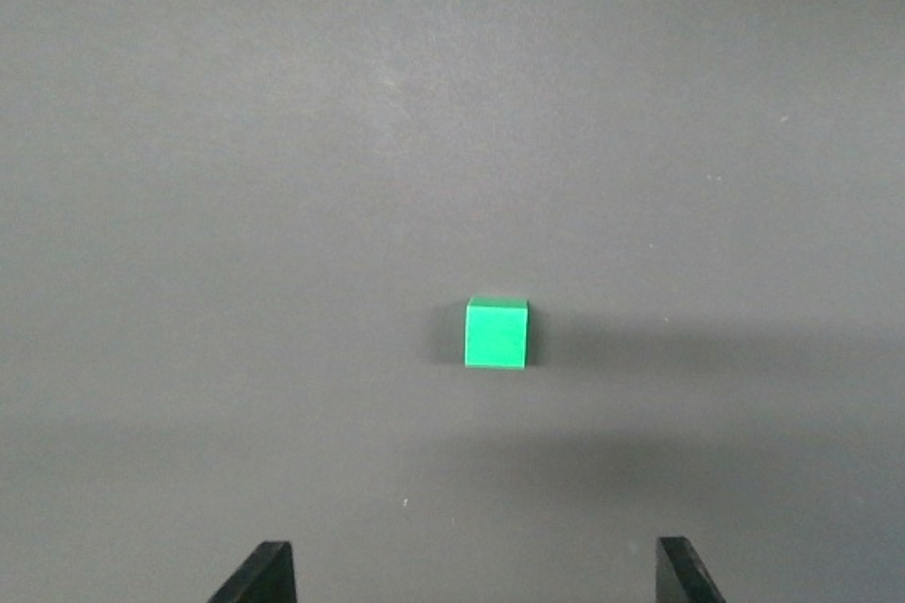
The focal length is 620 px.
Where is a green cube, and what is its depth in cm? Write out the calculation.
Location: (496, 322)
Edge pixels: (465, 331), (526, 334)
Size in pixels = √((526 − 465)² + (334 − 331)²) = 61 px
Physical size ≈ 3.5 cm
Distance from the camera = focal length × physical size ÷ size in pixels = 620 × 3.5 ÷ 61 = 35.6 cm
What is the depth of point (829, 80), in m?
0.356
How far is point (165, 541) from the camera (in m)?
0.423
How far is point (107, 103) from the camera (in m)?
0.360
